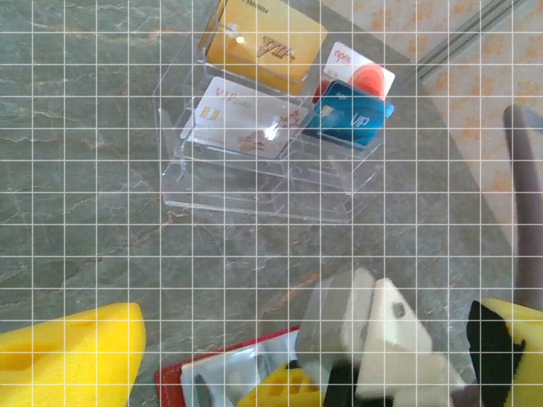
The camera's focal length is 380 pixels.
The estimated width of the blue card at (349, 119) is 0.054 m.
